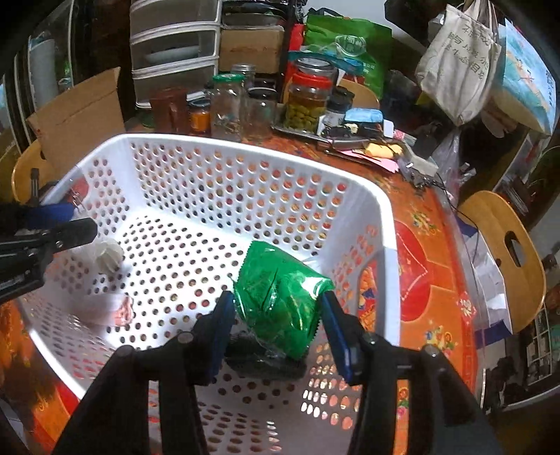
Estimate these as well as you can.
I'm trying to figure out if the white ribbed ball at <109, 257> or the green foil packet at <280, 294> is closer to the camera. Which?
green foil packet
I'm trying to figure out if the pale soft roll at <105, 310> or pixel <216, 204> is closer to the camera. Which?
pale soft roll at <105, 310>
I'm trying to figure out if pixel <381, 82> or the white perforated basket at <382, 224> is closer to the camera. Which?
white perforated basket at <382, 224>
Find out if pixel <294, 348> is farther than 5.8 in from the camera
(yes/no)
no
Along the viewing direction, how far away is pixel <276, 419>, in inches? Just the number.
5.5
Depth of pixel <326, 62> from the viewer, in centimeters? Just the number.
35.9
